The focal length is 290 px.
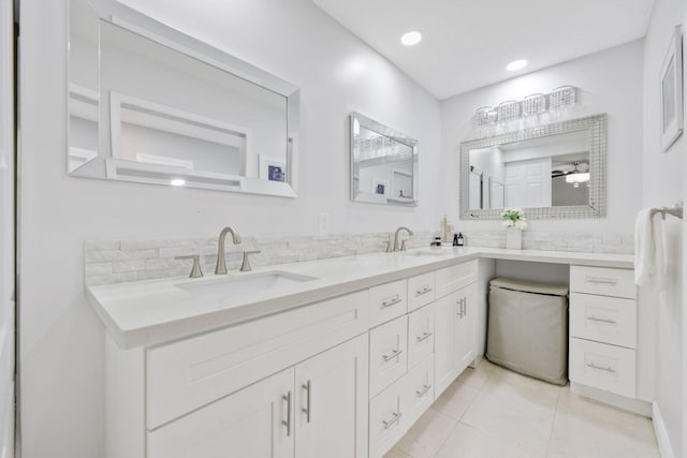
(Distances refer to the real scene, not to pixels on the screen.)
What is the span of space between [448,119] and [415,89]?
57 cm

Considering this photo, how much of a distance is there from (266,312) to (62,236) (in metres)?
0.75

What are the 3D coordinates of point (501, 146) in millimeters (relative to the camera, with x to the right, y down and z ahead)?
(1477, -771, 2697)

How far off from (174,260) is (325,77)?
55.3 inches

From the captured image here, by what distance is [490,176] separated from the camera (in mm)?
2783

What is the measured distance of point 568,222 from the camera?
2385mm

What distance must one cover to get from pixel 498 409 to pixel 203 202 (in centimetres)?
204

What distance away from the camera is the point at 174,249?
3.86 feet

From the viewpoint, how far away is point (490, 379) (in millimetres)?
2100

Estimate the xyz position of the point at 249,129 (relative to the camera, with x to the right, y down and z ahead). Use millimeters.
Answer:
(-469, -499, 1444)

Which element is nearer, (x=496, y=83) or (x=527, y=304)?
(x=527, y=304)

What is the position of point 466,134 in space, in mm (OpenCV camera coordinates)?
(1246, -958, 2932)

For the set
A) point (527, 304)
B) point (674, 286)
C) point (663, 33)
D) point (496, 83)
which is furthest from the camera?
point (496, 83)

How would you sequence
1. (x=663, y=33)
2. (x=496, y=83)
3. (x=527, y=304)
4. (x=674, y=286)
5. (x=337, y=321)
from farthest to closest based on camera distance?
1. (x=496, y=83)
2. (x=527, y=304)
3. (x=663, y=33)
4. (x=674, y=286)
5. (x=337, y=321)

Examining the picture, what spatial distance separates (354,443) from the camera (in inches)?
44.7

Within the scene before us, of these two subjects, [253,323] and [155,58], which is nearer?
[253,323]

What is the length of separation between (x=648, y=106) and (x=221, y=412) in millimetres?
2891

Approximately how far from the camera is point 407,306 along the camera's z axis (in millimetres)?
1435

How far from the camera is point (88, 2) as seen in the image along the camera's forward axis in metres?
1.01

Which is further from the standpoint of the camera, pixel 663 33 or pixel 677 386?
pixel 663 33

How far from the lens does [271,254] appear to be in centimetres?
151

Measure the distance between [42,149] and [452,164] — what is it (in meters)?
3.01

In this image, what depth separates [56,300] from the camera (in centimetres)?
94
